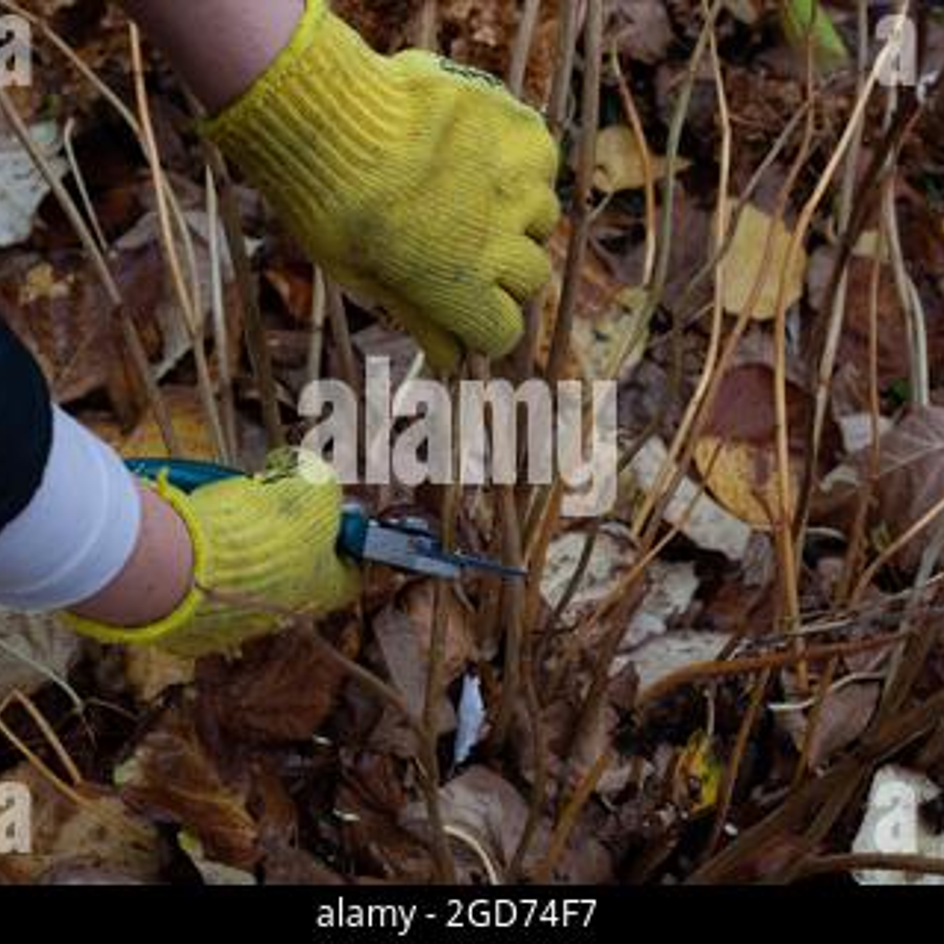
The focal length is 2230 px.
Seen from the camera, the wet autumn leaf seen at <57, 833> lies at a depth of 113.0cm.
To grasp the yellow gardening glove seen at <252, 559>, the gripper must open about 9.3cm.
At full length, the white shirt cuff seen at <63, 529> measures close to 8.3cm.
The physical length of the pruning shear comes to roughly 20.6cm.
